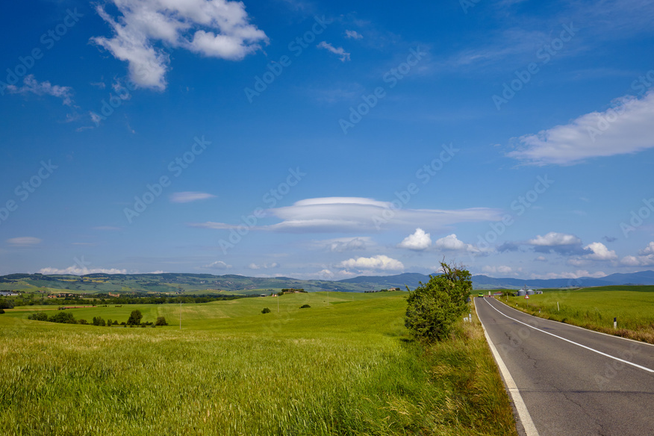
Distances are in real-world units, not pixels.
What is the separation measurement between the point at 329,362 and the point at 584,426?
8.92 m

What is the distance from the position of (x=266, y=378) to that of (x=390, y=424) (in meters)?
5.83

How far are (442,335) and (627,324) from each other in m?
16.0

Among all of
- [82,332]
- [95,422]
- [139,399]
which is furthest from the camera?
[82,332]

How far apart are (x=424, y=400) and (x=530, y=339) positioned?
15597mm

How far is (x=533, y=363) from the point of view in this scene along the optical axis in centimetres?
1308

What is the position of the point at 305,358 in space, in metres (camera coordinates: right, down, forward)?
(-0.87, 5.87, 15.48)

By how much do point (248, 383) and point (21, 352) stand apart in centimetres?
1098

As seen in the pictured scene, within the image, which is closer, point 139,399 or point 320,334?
point 139,399

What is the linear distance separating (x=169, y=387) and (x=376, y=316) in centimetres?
4677

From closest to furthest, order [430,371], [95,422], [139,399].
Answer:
[95,422], [139,399], [430,371]

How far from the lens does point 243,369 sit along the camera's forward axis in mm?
12944

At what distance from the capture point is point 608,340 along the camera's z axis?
18.8 m

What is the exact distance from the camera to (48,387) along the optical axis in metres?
9.70

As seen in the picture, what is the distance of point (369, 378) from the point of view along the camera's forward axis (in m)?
10.2

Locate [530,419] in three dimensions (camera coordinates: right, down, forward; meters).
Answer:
(3.80, 3.77, 6.96)

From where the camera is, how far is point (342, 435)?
21.4ft

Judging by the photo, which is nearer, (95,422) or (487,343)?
(95,422)

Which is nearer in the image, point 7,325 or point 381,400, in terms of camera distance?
point 381,400

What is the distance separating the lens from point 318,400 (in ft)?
26.9

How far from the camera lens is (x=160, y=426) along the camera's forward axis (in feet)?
22.6

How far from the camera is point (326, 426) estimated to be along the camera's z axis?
6.44m

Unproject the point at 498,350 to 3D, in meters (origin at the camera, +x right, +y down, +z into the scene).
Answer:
(7.59, 5.91, 16.43)
